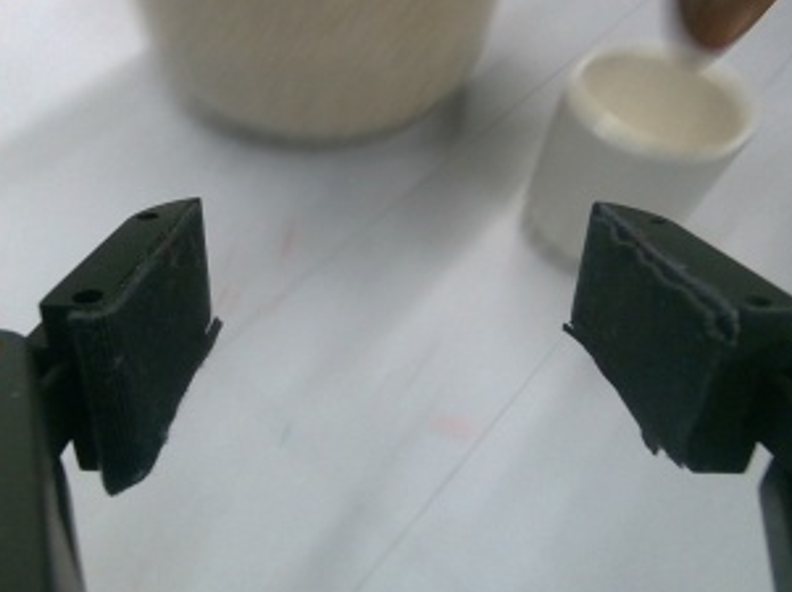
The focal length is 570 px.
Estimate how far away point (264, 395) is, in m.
0.202
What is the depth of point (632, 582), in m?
0.170
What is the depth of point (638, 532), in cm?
17.9
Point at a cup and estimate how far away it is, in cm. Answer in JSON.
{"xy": [643, 153], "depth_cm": 18.4}
